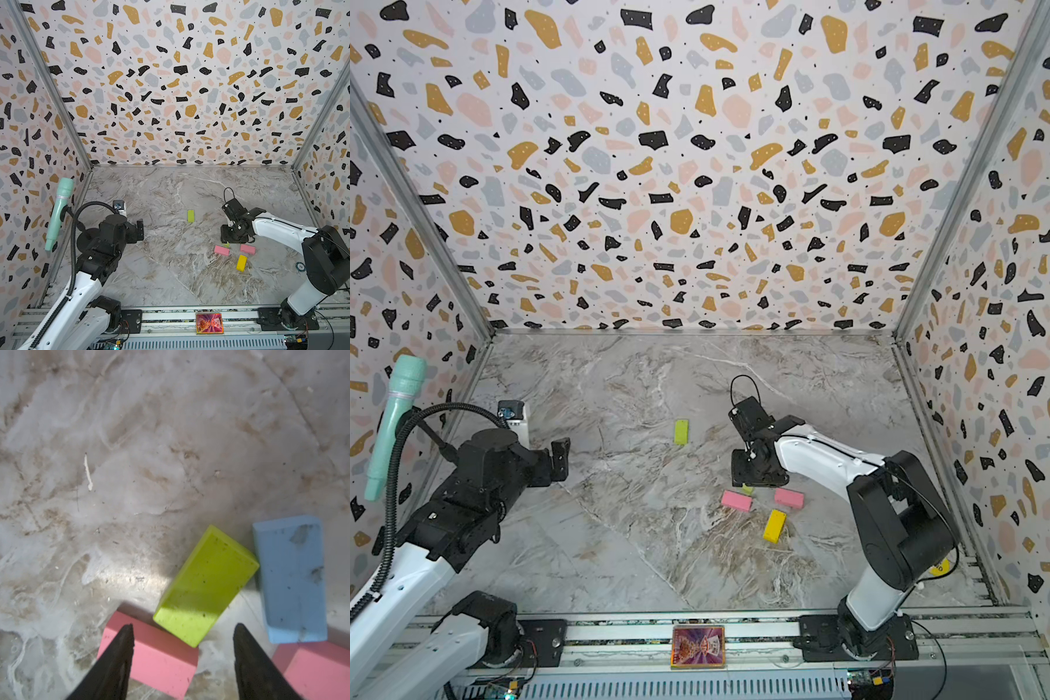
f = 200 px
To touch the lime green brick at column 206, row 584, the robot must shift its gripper 1.1cm to the right, 1.4cm up and 1.7cm forward.
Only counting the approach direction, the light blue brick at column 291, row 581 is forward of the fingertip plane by 1.3cm.
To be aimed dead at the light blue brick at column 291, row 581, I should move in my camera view up.
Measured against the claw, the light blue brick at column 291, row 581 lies right.
